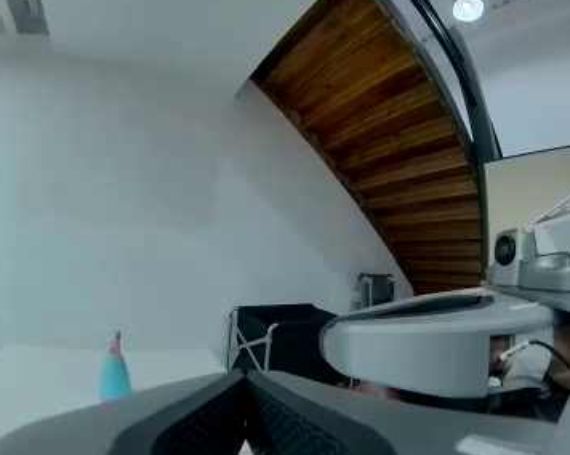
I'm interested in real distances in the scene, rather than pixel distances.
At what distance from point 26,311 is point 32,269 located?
279mm

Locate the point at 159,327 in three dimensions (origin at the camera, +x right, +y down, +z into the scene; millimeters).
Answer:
(-854, 683, 1419)

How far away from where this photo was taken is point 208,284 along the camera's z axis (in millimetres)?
1662

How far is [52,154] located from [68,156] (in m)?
0.111

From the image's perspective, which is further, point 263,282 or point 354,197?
point 354,197

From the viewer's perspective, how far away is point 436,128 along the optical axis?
1676 mm

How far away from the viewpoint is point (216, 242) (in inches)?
68.17

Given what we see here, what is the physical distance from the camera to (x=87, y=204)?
1.234m

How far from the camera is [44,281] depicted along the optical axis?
3.375ft

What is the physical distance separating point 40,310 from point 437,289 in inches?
164.59

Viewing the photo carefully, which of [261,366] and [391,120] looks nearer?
[261,366]

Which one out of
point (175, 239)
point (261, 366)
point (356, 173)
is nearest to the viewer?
point (261, 366)

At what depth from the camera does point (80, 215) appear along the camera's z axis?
1.205 metres

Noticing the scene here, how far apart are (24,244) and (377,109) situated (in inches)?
105.89

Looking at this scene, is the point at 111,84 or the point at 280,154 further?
the point at 280,154

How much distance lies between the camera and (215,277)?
1698 mm

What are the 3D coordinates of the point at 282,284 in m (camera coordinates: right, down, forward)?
(-0.015, 0.488, 2.039)

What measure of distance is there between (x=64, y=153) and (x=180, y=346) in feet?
5.128

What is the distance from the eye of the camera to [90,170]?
1257 millimetres

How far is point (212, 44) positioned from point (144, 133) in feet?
2.525

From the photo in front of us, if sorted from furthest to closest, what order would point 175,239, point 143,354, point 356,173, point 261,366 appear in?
point 356,173 → point 175,239 → point 261,366 → point 143,354

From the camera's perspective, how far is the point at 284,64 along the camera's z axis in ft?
6.058

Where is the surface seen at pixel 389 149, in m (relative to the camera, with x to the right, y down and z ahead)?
(0.909, -0.675, 2.029)
